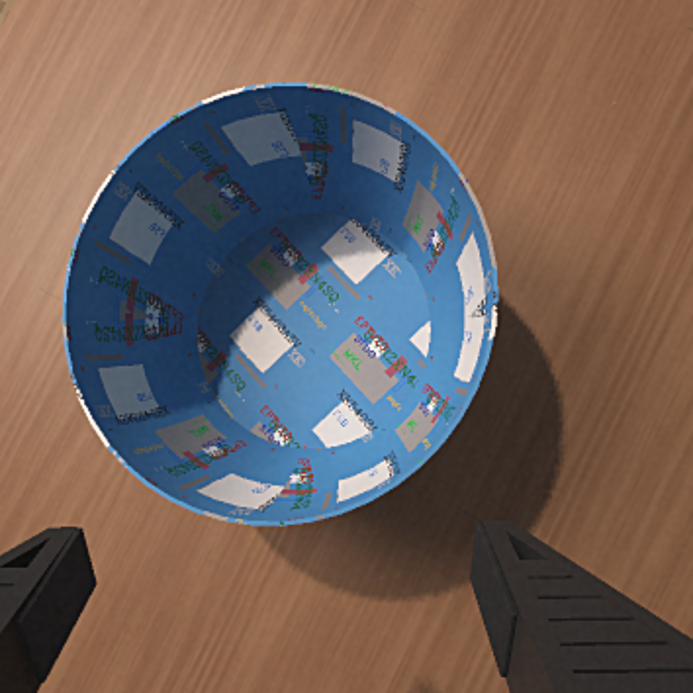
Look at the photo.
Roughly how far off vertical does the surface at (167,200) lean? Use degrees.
11
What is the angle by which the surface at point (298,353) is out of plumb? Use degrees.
90
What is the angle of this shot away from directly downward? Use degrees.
11
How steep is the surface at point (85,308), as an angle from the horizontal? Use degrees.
86
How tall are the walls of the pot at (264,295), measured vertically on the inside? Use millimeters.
61
